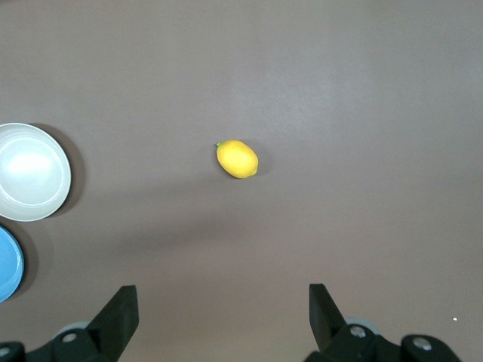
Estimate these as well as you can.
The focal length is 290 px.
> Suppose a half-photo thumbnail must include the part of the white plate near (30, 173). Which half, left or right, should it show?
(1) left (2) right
(1) left
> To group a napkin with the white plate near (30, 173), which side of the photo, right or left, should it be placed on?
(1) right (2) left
(2) left
